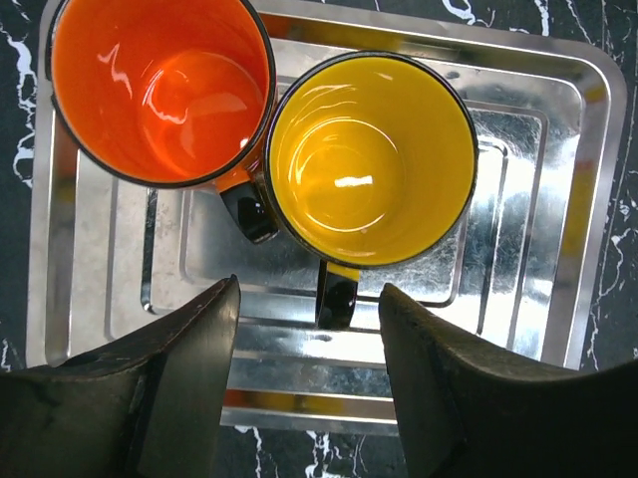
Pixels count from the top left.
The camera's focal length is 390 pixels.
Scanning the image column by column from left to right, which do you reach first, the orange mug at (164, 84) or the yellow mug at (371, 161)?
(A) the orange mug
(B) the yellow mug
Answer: A
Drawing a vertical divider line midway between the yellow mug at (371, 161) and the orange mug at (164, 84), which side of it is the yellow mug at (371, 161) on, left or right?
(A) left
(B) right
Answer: B
